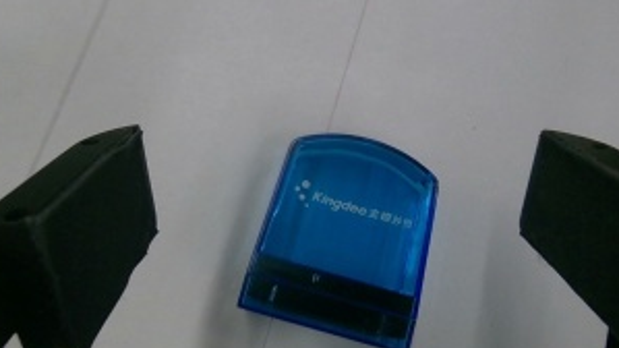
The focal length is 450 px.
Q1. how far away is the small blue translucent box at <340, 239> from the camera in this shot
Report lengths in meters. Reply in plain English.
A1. The small blue translucent box at <340, 239> is at a depth of 0.13 meters.

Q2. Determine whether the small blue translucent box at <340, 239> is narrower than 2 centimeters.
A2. Nope

